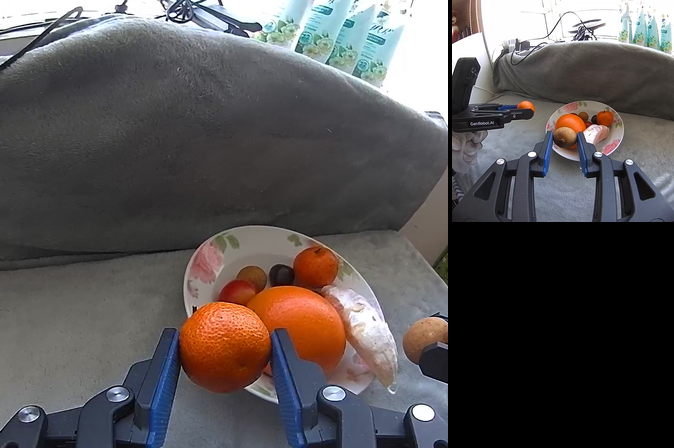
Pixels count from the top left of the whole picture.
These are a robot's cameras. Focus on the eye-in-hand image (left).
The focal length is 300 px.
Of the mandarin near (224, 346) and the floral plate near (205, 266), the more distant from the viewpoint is the floral plate.
